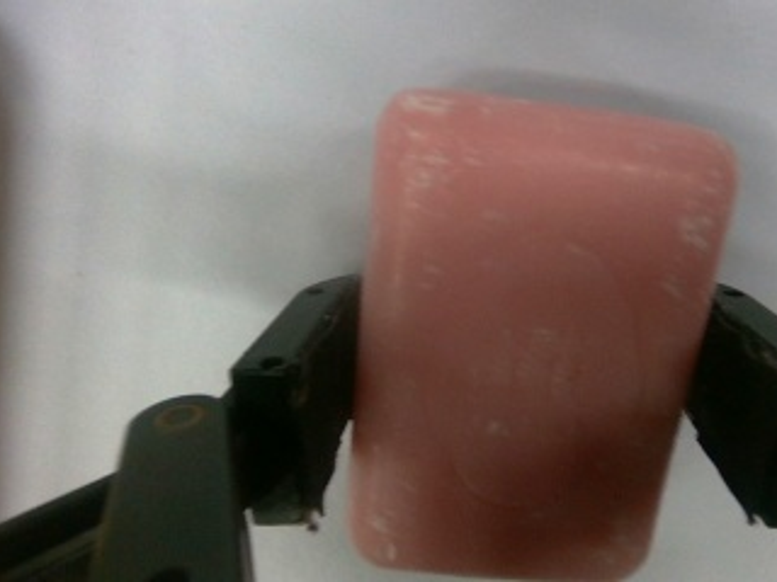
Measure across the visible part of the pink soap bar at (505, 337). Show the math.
Actual span: about 4.4 cm
Opposite edges: (362, 323), (693, 356)
Span in pixels = sqrt((693 - 362)^2 + (356 - 323)^2) = 333 px
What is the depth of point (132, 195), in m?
0.096
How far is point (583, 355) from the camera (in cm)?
6.8
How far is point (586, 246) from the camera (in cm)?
6.4
